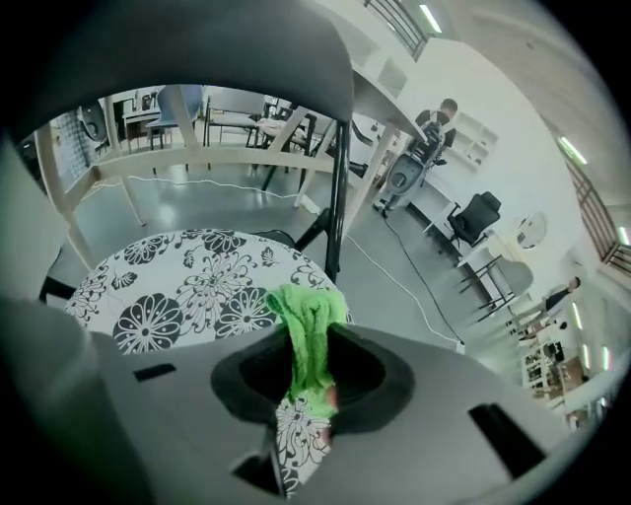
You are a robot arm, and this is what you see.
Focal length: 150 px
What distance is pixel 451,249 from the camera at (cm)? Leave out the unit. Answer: 193.1
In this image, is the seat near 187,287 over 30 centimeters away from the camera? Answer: no
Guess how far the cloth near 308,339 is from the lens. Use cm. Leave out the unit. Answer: 9.2
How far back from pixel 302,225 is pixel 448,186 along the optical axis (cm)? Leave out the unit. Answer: 78.5
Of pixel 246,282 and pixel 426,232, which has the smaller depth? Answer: pixel 246,282
